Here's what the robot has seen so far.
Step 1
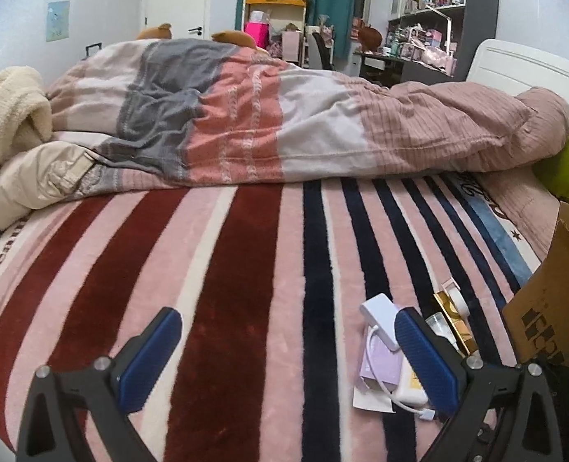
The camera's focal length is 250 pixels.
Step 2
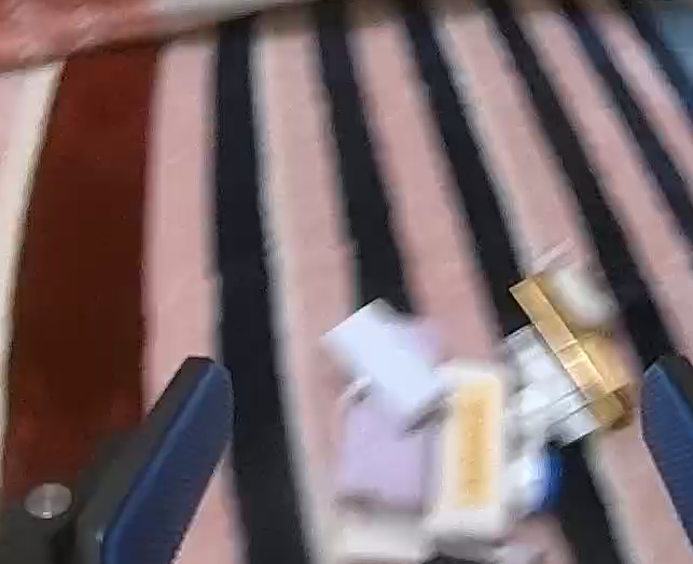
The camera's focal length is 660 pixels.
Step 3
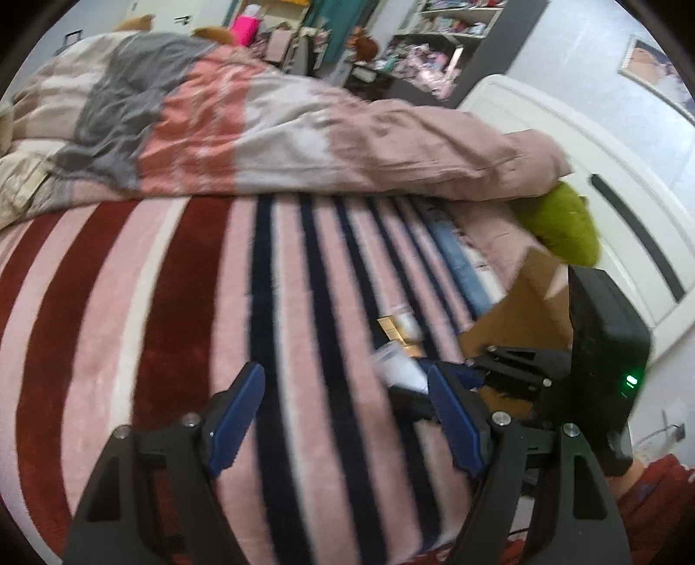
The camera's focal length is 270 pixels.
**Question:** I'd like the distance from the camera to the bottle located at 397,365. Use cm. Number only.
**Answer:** 19.3

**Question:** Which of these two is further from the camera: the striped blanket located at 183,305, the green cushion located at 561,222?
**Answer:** green cushion

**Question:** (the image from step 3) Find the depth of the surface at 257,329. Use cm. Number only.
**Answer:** 25.1

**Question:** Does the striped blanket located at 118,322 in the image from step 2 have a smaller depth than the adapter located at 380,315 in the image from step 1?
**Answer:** No

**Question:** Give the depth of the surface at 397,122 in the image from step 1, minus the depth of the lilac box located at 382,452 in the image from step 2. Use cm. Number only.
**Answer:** 12.9

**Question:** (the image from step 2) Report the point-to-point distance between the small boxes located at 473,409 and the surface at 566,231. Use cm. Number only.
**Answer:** 13.4

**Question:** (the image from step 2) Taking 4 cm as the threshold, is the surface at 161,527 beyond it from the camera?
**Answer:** Yes

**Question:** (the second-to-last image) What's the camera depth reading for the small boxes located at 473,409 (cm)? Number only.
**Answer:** 28.7

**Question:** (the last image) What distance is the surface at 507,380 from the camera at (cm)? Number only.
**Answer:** 16.1

